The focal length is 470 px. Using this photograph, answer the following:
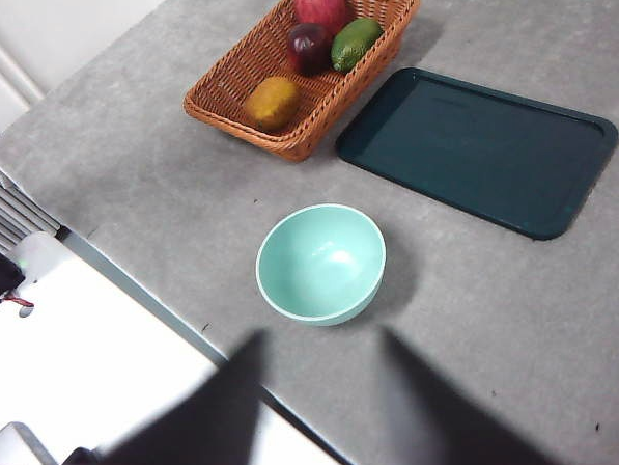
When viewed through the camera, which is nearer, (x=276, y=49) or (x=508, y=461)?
(x=508, y=461)

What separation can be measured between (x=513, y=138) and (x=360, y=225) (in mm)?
208

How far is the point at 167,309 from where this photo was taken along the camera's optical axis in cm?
49.8

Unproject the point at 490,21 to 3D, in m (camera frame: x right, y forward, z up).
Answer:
(0.240, 0.615, 0.280)

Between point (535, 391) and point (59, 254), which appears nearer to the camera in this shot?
point (535, 391)

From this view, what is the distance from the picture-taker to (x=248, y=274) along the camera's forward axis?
1.621ft

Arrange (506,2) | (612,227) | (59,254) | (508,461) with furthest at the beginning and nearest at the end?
(506,2) > (59,254) > (612,227) > (508,461)

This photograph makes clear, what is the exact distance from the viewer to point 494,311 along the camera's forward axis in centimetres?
40.8

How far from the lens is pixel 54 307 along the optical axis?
53.1cm

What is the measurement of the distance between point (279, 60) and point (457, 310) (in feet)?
1.41

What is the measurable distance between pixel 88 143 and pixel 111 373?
1.189ft

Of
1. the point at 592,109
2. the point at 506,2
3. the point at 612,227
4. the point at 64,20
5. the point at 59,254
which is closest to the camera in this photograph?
the point at 612,227

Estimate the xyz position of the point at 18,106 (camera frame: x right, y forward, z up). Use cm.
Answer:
(-83.1, 135.6, 36.0)

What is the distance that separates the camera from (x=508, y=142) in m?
0.50

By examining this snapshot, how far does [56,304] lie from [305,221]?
0.996 ft

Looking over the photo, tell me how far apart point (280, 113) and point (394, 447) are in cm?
37.7

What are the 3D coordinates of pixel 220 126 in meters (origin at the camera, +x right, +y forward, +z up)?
(-0.103, 0.541, 0.123)

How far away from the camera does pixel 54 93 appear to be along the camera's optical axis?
30.68 inches

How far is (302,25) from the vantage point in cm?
59.7

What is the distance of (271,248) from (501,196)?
0.768ft

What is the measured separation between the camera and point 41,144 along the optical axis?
70.9 centimetres

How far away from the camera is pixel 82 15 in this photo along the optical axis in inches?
52.78

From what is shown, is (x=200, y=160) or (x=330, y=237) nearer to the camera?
(x=330, y=237)
